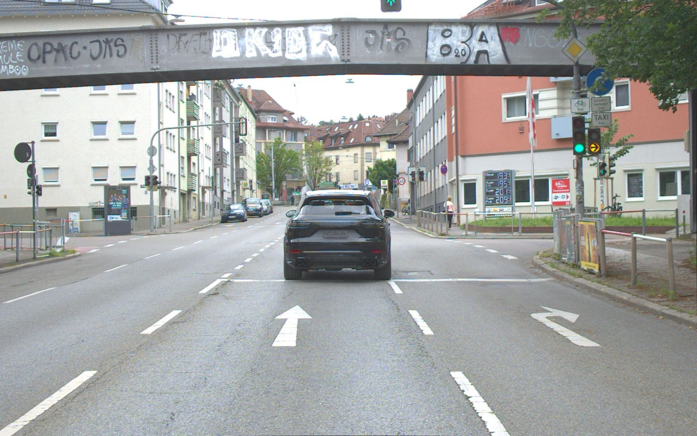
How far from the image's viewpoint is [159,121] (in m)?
73.0

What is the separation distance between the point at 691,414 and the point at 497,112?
182ft

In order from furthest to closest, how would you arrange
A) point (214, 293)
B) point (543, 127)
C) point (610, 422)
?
1. point (543, 127)
2. point (214, 293)
3. point (610, 422)

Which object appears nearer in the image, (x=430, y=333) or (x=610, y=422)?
(x=610, y=422)

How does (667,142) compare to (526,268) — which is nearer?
(526,268)

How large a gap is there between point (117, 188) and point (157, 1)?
11097 millimetres

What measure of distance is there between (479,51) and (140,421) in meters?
25.0

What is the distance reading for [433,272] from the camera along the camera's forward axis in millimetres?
25640

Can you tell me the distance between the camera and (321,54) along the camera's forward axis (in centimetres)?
3254

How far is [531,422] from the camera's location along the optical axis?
8609 mm

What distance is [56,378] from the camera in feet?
35.0

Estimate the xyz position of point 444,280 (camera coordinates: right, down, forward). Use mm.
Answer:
(1814, 1224, 22991)

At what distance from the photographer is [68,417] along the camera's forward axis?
871 centimetres

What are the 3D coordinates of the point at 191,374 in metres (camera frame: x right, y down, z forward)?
(-1.35, 1.39, 10.85)

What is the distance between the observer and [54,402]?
30.5ft

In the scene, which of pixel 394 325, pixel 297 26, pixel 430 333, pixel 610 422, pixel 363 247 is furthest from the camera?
pixel 297 26

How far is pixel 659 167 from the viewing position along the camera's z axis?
186 ft

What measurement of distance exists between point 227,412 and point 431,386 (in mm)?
2019

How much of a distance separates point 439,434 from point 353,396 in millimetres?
1617

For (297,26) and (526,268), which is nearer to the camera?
(526,268)

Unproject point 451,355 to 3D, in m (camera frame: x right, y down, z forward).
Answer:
(1.02, 1.37, 12.15)

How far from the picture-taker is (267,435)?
316 inches

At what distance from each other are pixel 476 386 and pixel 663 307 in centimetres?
718
